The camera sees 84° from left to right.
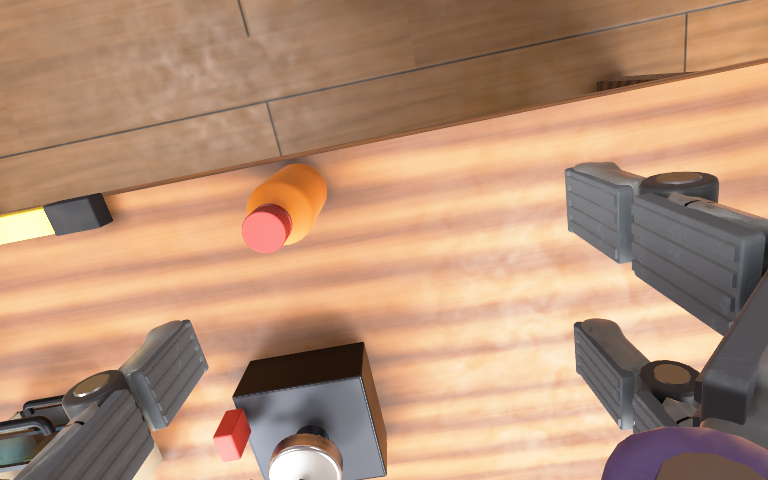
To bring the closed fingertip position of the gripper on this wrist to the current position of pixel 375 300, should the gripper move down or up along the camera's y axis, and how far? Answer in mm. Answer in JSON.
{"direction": "down", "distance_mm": 39}

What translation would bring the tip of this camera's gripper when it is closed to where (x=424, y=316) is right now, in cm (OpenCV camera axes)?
(4.4, 5.7, 30.6)

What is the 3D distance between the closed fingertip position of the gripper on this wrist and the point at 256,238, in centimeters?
16.3

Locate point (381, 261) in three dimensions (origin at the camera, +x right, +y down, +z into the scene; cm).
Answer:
(-0.3, 2.2, 43.0)

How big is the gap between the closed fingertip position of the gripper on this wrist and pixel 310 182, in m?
0.226

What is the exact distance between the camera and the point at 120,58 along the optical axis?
110.5 cm

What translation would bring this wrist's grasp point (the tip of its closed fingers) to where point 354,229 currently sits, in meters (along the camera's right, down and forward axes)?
(-0.028, -0.035, 0.274)

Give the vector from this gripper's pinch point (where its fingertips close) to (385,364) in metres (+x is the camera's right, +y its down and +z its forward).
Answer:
(0.003, 0.114, 0.326)

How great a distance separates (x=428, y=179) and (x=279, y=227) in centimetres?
17.2

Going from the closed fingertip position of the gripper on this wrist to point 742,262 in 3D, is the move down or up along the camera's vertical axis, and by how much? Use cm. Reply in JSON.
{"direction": "up", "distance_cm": 2.1}

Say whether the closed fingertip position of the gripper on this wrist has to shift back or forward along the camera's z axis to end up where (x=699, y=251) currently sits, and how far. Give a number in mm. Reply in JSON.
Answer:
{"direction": "back", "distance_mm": 68}

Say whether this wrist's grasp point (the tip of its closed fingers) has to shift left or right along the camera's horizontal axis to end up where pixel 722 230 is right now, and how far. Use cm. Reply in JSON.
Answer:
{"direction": "right", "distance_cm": 5.8}

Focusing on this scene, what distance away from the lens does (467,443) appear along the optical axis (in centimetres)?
50.8

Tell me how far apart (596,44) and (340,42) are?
0.661 meters

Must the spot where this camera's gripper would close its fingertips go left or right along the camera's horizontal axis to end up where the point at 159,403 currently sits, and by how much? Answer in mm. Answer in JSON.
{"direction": "left", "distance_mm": 63}

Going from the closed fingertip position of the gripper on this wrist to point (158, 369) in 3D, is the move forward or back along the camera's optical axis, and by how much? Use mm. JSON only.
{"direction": "back", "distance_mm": 21}

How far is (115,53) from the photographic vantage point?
1.101 metres

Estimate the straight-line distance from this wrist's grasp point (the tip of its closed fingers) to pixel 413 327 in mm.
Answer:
320

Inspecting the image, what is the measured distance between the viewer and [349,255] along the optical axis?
0.428 metres

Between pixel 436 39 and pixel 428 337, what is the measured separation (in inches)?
35.02
